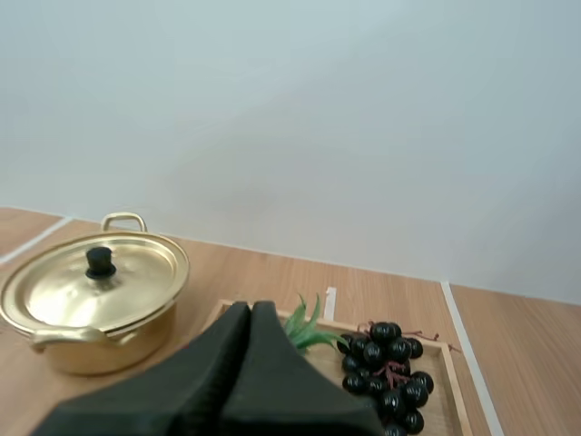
**Can you tell how far the leaves seen at <304, 328> is from the camera? Report lengths in mm.**
339

**Is pixel <272, 272> or pixel <418, 127> the nearer one?**
pixel <418, 127>

**Tell me the distance from the camera to pixel <219, 150>. Report lengths in mm.**
489

**What is the true 3D distance from the leaves seen at <304, 328> to pixel <213, 171>? Report lengths in mm.**
273

**dist pixel <219, 150> to pixel <218, 24>? Report lengths in mm.**
155

